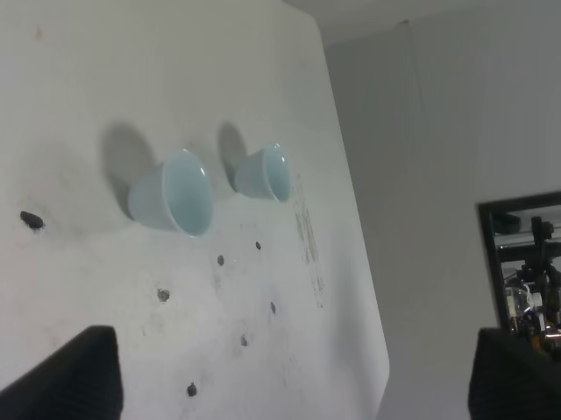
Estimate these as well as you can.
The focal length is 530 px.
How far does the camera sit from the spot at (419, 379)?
Roughly 125.0 centimeters.
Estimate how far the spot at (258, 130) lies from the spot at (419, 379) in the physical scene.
Close to 89.9 centimeters.
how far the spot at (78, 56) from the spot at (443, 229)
Around 95.7 centimeters.
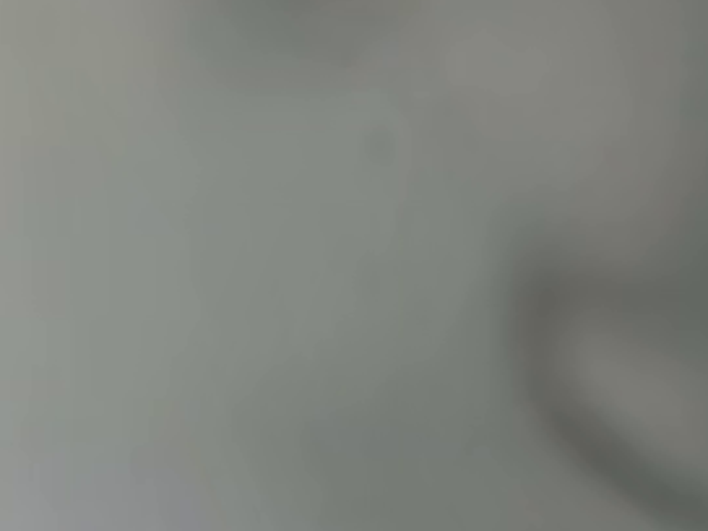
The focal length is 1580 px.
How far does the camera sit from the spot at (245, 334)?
Roughly 19.2 centimeters.
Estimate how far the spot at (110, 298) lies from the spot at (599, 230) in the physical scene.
Close to 6.1 centimeters.
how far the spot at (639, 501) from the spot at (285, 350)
Around 4.4 centimeters.
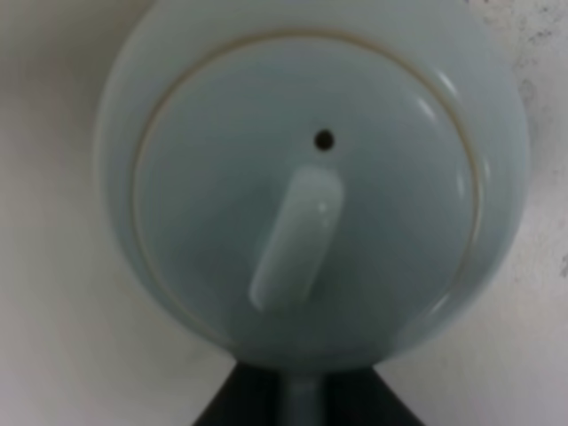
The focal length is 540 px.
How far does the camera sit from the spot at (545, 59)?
Roughly 13.0 centimeters.
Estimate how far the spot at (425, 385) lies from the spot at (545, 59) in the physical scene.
Close to 9.5 centimeters.
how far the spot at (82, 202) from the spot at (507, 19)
Around 12.2 centimeters.
